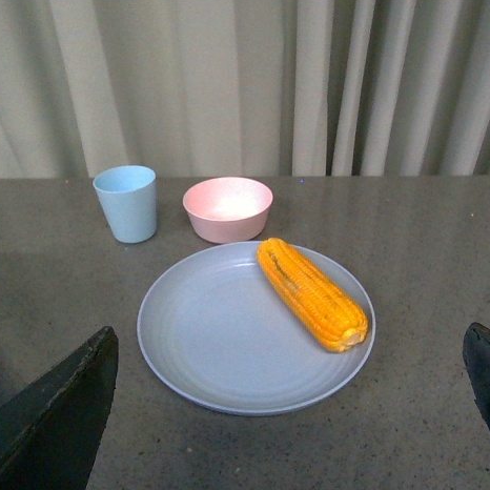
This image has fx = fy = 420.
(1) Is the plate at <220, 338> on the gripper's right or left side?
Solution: left
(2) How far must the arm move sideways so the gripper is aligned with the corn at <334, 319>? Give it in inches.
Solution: 2.5 in right
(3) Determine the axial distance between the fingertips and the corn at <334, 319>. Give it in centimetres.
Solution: 21.2 cm
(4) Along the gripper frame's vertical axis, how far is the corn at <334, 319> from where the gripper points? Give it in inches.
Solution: 6.9 in down
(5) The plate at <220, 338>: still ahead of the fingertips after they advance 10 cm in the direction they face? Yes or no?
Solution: yes
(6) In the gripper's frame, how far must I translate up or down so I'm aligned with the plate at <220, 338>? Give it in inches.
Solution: 8.4 in down
